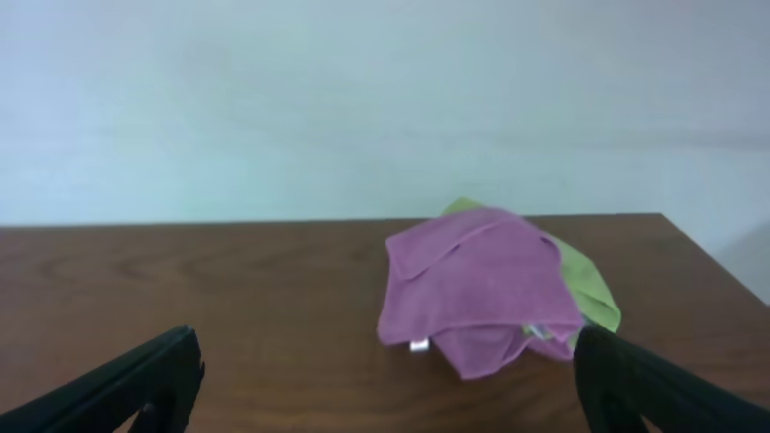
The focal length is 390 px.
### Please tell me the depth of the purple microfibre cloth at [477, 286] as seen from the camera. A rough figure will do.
The purple microfibre cloth at [477, 286] has a depth from the camera of 438 millimeters.

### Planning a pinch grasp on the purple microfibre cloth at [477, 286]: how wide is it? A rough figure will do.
The purple microfibre cloth at [477, 286] is roughly 212 millimeters across.

